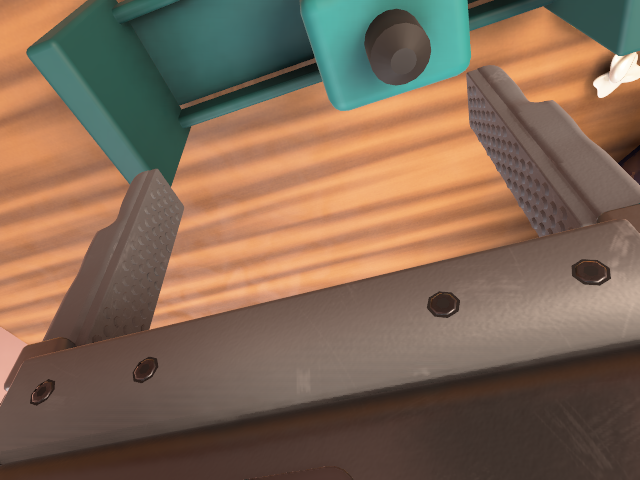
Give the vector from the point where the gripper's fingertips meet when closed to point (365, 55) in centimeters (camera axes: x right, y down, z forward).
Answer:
(2.3, -4.6, 3.1)

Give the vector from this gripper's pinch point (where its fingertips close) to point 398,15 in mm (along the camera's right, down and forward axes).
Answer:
(34, -54, 13)

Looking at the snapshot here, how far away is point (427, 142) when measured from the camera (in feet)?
1.097

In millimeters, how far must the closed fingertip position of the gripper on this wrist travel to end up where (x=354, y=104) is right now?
60

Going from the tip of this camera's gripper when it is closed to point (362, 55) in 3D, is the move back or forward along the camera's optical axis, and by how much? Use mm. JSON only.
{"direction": "forward", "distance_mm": 31}

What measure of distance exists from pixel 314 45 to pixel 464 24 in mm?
64

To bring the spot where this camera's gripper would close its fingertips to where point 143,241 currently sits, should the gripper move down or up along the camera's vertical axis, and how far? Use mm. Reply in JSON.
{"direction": "down", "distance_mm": 34}

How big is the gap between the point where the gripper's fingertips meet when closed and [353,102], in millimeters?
59

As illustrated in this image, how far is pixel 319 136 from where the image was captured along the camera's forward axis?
326mm

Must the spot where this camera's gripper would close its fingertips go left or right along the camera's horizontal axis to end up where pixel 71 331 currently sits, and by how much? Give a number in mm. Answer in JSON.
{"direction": "left", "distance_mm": 57}

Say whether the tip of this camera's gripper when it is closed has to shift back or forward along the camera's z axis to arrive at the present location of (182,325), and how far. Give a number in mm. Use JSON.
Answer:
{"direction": "back", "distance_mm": 75}

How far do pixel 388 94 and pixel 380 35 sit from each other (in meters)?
0.039

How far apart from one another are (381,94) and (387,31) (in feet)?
0.128

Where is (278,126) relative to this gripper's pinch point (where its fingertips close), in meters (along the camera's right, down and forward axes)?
(-0.028, -0.052, 0.167)

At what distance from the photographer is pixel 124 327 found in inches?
4.49

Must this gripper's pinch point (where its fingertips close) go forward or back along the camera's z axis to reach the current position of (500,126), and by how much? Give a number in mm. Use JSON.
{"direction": "back", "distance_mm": 37}

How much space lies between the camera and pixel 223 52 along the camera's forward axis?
0.857 ft

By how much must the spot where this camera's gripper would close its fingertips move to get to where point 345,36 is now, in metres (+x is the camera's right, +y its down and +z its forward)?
(0.014, -0.052, 0.025)

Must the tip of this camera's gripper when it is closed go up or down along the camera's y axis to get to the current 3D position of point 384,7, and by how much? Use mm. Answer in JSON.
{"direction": "up", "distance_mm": 60}

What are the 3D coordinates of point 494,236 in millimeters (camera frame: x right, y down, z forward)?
(171, -3, 412)
